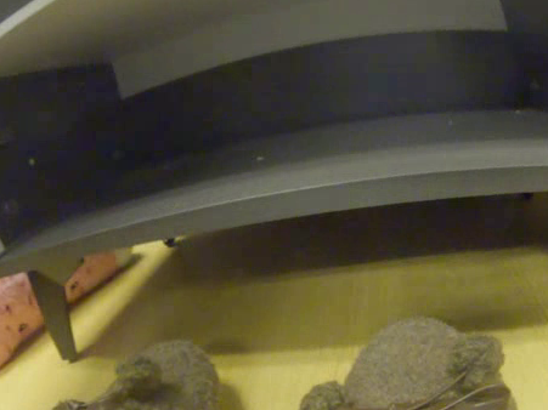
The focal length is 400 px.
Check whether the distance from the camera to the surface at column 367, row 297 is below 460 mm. Yep
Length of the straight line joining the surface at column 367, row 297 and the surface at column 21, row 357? I get 384 mm.
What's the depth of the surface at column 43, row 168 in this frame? It's 353 mm away.
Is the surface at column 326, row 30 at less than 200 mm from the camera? Nope
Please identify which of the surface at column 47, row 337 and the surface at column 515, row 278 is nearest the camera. Looks like the surface at column 515, row 278.
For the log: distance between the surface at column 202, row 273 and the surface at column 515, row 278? I'd say 302 mm.
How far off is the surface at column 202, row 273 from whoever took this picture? Around 403 mm.
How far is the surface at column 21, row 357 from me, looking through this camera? Its depth is about 347 mm.
